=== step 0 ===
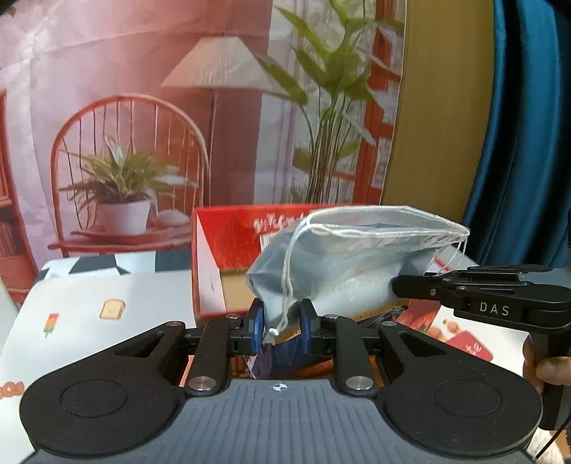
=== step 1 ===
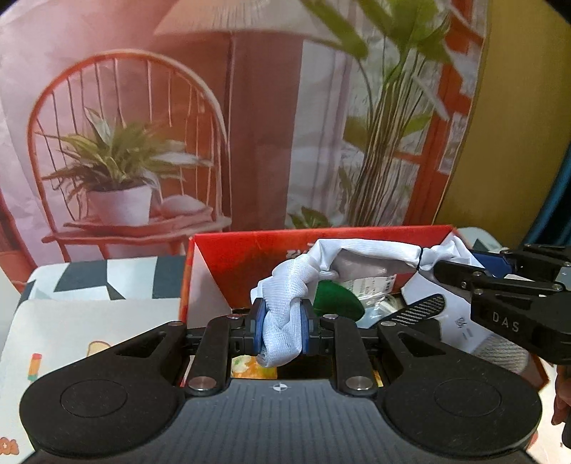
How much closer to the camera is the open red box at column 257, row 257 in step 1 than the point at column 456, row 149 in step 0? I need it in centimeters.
33.5 cm
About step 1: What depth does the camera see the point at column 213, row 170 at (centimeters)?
42.8 cm
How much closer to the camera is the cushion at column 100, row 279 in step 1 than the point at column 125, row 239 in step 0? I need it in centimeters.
23.5 cm
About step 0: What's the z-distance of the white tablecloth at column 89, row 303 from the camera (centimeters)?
32.9 cm
